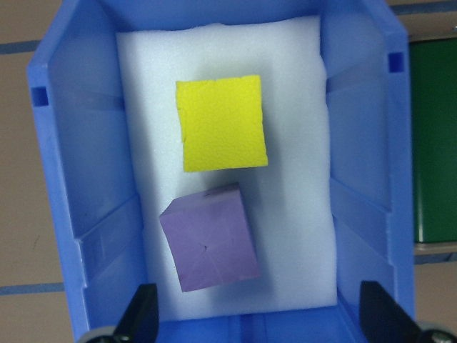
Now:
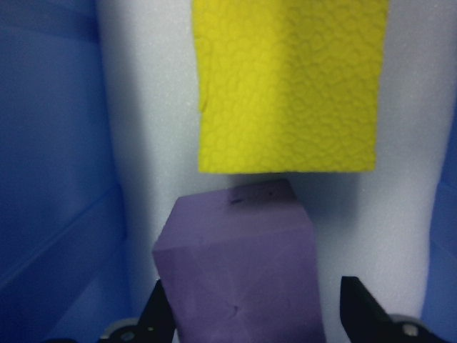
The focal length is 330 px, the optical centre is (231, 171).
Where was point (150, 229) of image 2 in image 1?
[157, 220]
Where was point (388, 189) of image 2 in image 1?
[300, 184]
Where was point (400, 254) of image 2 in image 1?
[314, 225]
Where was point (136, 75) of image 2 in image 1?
[146, 127]
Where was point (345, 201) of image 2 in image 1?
[276, 194]
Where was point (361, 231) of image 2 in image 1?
[288, 212]
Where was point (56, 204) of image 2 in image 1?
[108, 199]
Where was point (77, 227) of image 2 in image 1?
[118, 214]
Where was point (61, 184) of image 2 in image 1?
[110, 188]
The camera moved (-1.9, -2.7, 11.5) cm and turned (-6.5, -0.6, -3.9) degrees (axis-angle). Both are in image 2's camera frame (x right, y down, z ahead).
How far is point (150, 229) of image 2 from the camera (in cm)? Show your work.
Match in image 1: (157, 220)
Lens distortion: small
Without the rotation = (157, 220) rotated by (6.5, 0.6, 3.9) degrees = (159, 177)
Shift in y = 177 - 229 = -52 px
Pixels from centre = 177 - 171 = 6 px
Depth = (focal length * move down - pixels from centre * move ahead) / shift = (330 * (-2.7) - 6 * 11.5) / (-52) = (-891 - 69) / (-52) = -960 / (-52) = 18.5 cm
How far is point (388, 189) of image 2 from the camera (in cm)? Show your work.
Match in image 1: (300, 184)
Lens distortion: small
Without the rotation = (300, 184) rotated by (6.5, 0.6, 3.9) degrees = (304, 151)
Shift in x = 304 - 388 = -84 px
Pixels from centre = 304 - 231 = 73 px
Depth = (focal length * move right - pixels from centre * move ahead) / shift = (330 * (-1.9) - 73 * 11.5) / (-84) = (-627 - 839.5) / (-84) = -1466.5 / (-84) = 17.5 cm
